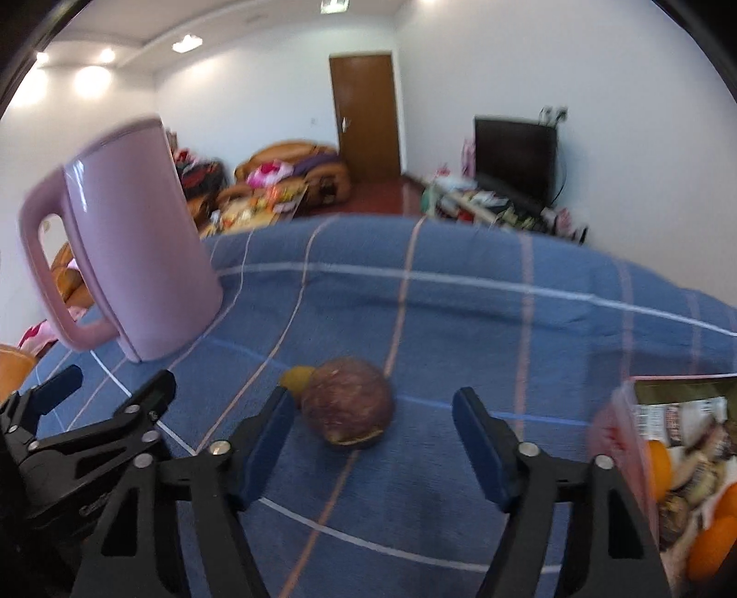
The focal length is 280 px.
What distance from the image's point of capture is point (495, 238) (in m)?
0.199

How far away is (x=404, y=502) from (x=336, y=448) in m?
0.050

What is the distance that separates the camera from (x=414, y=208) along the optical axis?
2.812 meters

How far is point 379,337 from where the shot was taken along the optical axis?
0.671ft

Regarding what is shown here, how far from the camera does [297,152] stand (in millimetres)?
3111

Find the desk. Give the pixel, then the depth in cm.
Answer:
(507,331), 17.9 cm

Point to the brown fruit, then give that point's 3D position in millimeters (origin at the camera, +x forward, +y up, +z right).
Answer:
[349,401], at (127, -39, -10)

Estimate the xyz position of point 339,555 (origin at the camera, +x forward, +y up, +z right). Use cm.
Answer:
(9.9, -11.4, -1.6)

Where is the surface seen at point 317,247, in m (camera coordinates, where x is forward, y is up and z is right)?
(0.241, 0.061, -0.048)

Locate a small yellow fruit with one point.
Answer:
[297,378]

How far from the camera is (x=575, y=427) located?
134 millimetres

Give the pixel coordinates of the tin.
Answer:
(620, 429)

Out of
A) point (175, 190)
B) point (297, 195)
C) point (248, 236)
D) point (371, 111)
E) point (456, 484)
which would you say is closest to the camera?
point (456, 484)

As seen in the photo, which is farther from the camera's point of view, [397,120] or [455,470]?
[397,120]

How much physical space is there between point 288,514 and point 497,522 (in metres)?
0.107

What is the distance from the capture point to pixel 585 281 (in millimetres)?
165

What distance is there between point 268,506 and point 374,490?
0.058 metres

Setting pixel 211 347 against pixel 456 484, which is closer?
pixel 456 484

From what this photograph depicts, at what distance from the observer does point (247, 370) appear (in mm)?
199

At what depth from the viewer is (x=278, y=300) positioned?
249 mm

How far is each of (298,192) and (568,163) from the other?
1837 millimetres
